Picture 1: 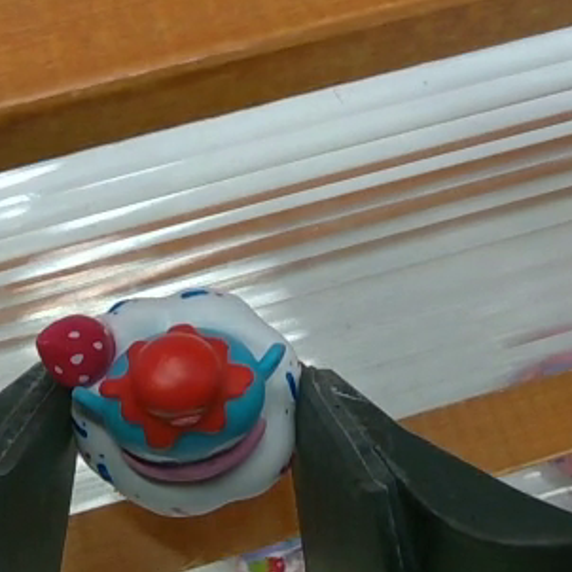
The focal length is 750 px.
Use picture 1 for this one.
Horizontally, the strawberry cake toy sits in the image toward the left.
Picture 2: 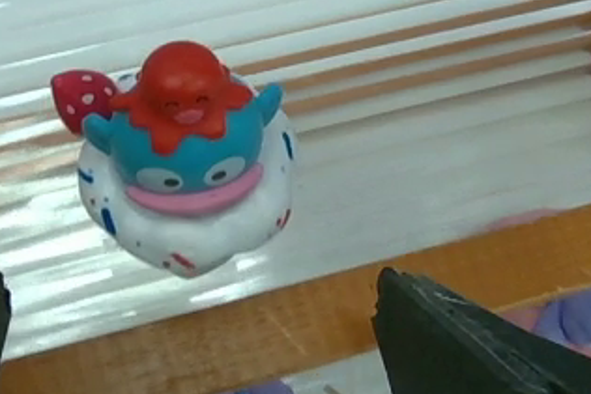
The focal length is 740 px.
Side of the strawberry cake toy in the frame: left.
